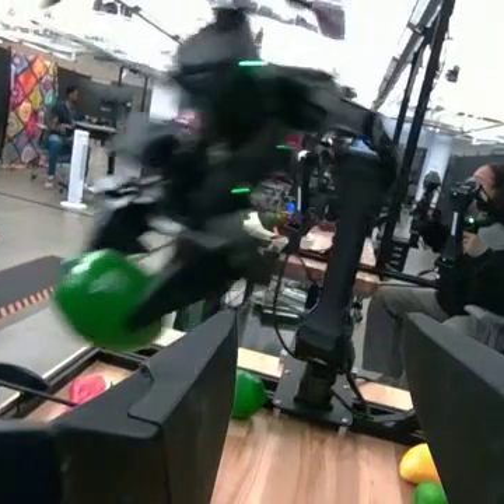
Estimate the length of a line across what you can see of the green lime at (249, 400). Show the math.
Real size ≈ 6.1 cm
Edge pixels: (248, 416), (252, 374)
Size in the image = √((252 - 248)² + (416 - 374)²) = 42 px
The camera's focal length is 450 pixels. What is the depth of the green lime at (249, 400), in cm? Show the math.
Distance = focal length · real size / size in the image = 450 · 6.1 / 42 = 65.4 cm
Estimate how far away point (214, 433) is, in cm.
8.2
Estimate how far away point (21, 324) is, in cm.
265.0
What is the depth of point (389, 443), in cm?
71.0
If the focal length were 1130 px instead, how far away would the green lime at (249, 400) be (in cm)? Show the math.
Distance = focal length · real size / size in the image = 1130 · 6.1 / 42 = 164.1 cm
